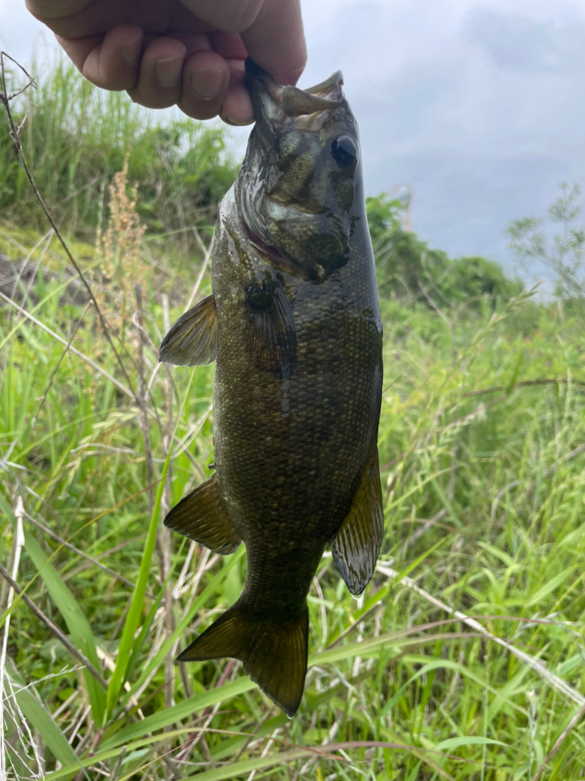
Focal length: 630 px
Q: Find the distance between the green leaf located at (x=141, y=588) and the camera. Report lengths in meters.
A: Approx. 0.335 meters
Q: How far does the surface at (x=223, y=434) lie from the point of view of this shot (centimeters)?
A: Approx. 30.3 centimeters
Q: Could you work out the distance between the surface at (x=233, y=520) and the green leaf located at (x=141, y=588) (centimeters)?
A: Approx. 7.0 centimeters
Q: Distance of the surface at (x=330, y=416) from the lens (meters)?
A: Approx. 0.279 meters
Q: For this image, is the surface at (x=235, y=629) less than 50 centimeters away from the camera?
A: Yes
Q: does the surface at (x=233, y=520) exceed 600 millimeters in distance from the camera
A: No
